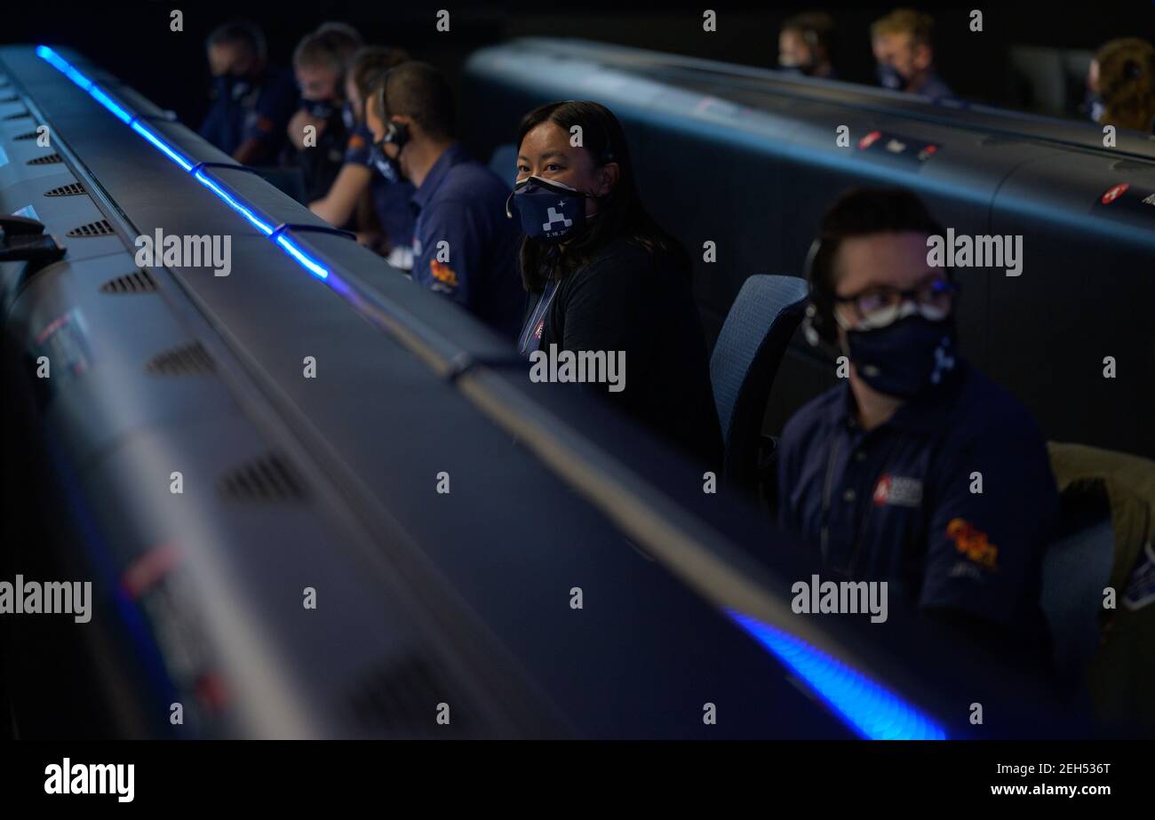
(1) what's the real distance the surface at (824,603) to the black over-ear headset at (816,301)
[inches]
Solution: approx. 26.6in
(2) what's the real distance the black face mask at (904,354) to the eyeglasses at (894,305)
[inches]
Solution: approx. 2.2in
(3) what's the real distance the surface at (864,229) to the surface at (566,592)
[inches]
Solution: approx. 27.2in
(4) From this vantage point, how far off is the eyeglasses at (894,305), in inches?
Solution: approx. 86.9in
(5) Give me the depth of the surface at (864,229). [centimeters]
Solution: approx. 221.8cm
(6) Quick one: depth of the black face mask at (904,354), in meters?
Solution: approx. 2.193m
